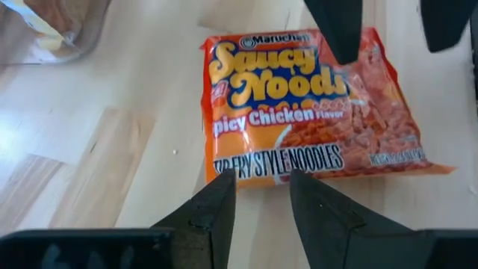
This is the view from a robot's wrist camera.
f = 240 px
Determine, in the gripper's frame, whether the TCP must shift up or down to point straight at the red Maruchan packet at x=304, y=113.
up

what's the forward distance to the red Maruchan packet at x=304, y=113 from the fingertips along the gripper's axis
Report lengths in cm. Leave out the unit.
4.1

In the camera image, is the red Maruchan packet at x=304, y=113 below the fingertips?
no

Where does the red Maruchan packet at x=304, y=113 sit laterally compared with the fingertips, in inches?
right 1.0

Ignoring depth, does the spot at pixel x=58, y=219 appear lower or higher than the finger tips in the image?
lower

